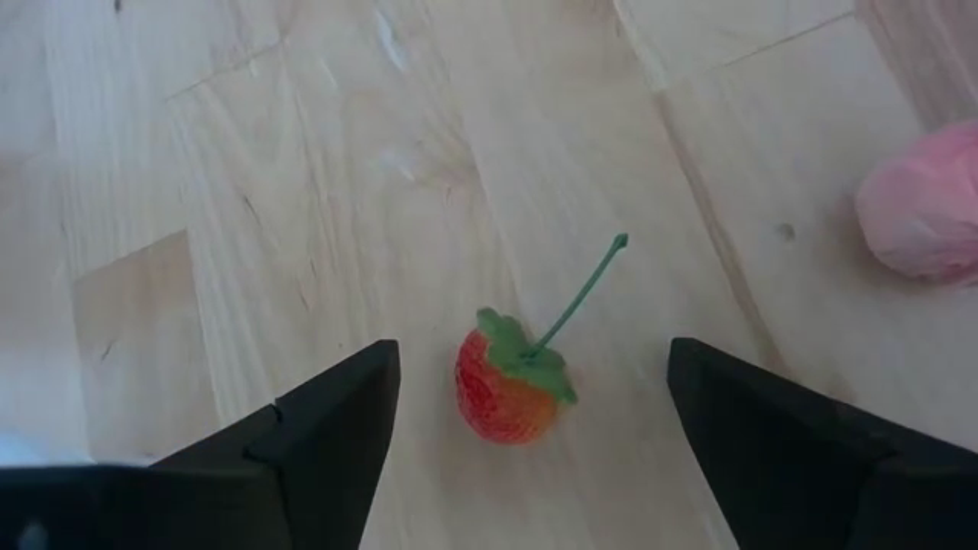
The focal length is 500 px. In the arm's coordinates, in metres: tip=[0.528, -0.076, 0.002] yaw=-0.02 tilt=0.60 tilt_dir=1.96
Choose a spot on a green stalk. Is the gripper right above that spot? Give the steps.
Green stalk: pixel (579, 298)
Spot straight below the gripper: (538, 365)
Gap right in the image ≈ 0.010 m
Gap up in the image ≈ 0.014 m
Image right, in the arm's axes = (cos(yaw), sin(yaw)) = (cos(-0.02), sin(-0.02)) = (1.000, -0.020)
Image up, in the arm's axes = (-sin(yaw), cos(yaw)) = (0.020, 1.000)
Move = gap right · image right + gap up · image up = 0.010 · (1.000, -0.020) + 0.014 · (0.020, 1.000) = (0.010, 0.014) m
New position = tip + move = (0.528, -0.076) + (0.010, 0.014) = (0.538, -0.062) m
Length of the move = √(0.010² + 0.014²) = 0.017 m
Lined up (within 0.02 m)? 0.017 < 0.02, so yes
